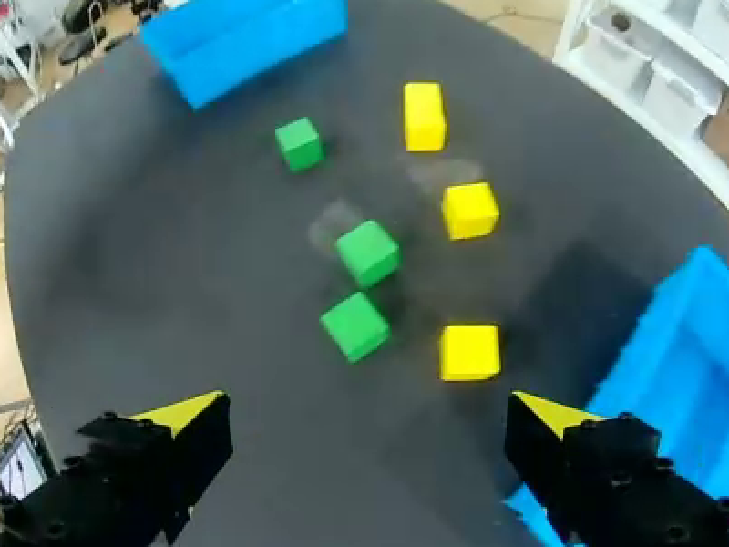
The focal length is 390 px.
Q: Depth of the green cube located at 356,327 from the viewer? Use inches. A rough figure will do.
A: 9
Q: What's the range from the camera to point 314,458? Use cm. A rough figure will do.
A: 23
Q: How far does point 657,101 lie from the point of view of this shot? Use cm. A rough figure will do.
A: 103
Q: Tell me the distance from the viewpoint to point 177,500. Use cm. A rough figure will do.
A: 7
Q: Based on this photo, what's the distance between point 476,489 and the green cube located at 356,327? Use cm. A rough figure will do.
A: 13
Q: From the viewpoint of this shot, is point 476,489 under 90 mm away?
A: Nope.
